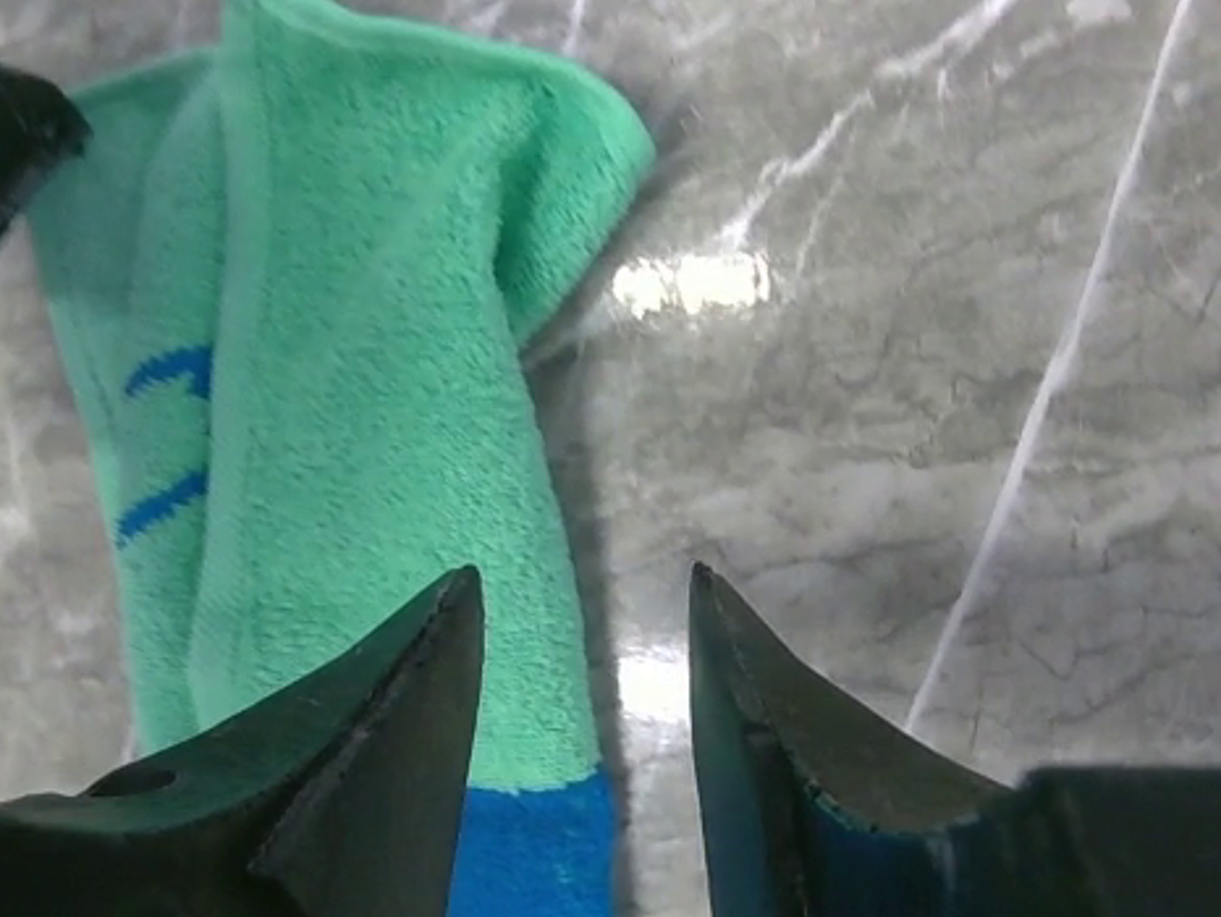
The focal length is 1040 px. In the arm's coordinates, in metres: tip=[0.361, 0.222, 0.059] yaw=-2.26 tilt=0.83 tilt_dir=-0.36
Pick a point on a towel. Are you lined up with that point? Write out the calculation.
Towel: pixel (310, 242)
Spot straight below the gripper: (675, 547)
Offset right in the image ≈ -0.064 m
Offset up in the image ≈ 0.056 m
Image right, in the arm's axes = (cos(yaw), sin(yaw)) = (cos(-2.26), sin(-2.26)) = (-0.636, -0.772)
Image up, in the arm's axes = (-sin(yaw), cos(yaw)) = (0.772, -0.636)
Move = offset right × image right + offset up × image up = -0.064 × (-0.636, -0.772) + 0.056 × (0.772, -0.636) = (0.084, 0.014) m
Goal = tip + move = (0.361, 0.222) + (0.084, 0.014) = (0.445, 0.236) m
Length of the move = √(0.084² + 0.014²) = 0.085 m
Lined up (within 0.02 m)? 0.085 ≥ 0.02, so no
